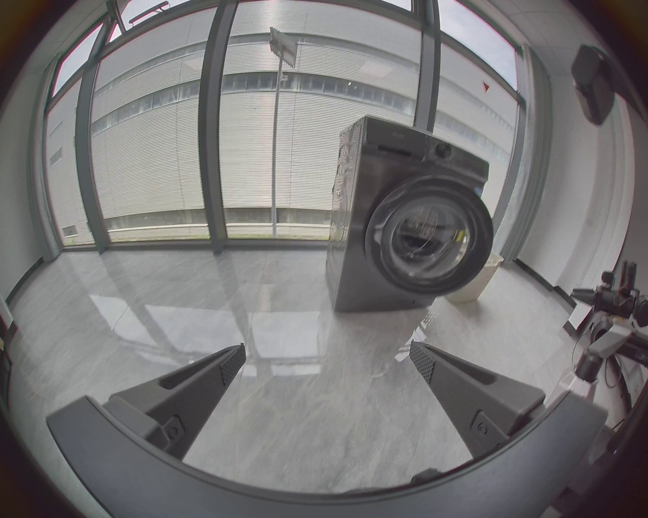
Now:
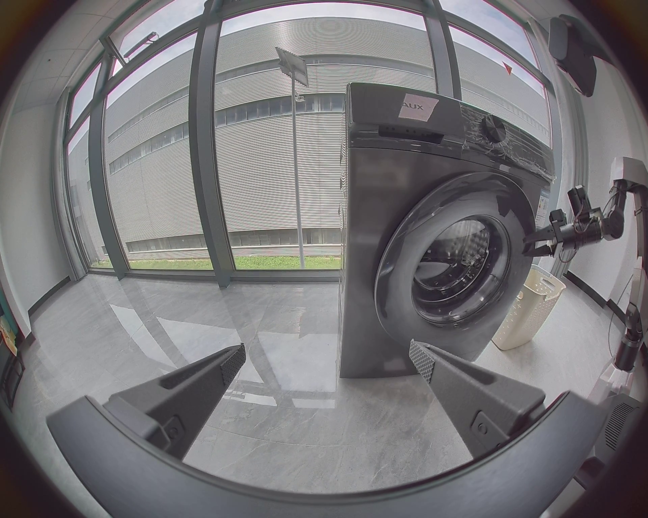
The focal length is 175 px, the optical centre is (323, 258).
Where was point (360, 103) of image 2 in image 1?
[371, 131]
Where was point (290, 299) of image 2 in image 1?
[282, 262]
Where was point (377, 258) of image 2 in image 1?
[367, 219]
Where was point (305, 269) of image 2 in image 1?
[292, 240]
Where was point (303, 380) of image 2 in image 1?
[304, 318]
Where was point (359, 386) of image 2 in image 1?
[346, 320]
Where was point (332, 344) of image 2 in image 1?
[322, 293]
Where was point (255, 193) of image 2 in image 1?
[253, 170]
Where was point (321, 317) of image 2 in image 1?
[310, 275]
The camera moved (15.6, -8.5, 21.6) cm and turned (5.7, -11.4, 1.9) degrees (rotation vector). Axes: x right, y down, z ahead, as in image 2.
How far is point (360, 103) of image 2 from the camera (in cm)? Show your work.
In image 1: (371, 131)
Lens distortion: too large to triangulate
Estimated depth ≈ 22.2 cm
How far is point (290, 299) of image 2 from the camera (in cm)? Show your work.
In image 1: (282, 262)
Lens distortion: small
Without the rotation = (282, 262) rotated by (-5.7, 11.4, -1.9) degrees = (318, 280)
Parallax in x = 318 - 290 = 28 px
Pixels from centre = 318 - 323 = -5 px
Depth = (focal length · move right - pixels from centre · move ahead) / parallax = (175 · 15.6 - (-5) · 21.6) / 28 = (2730 - (-108)) / 28 = 2838 / 28 = 101.4 cm
